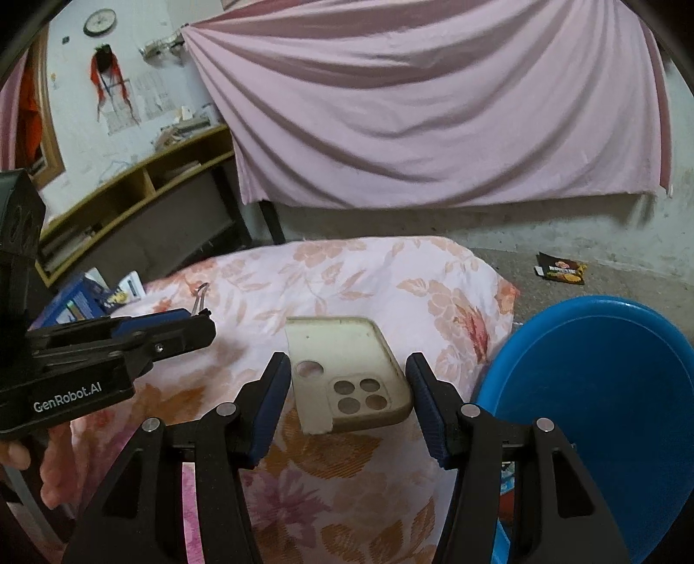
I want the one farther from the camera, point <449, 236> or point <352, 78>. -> point <449, 236>
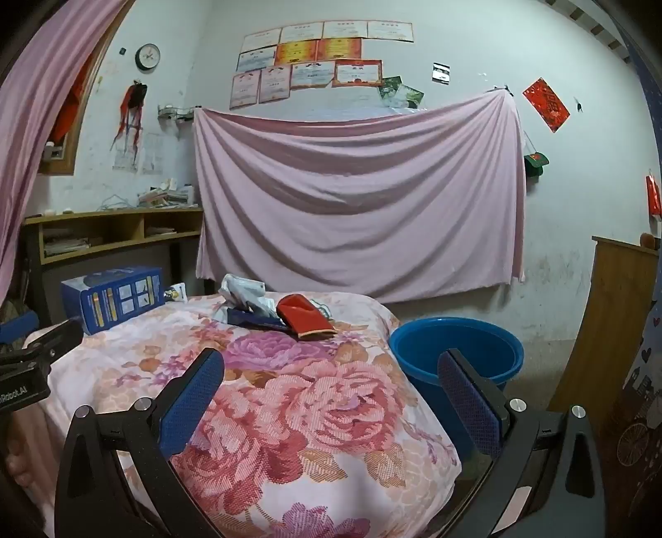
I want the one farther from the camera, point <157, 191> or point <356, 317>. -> point <157, 191>
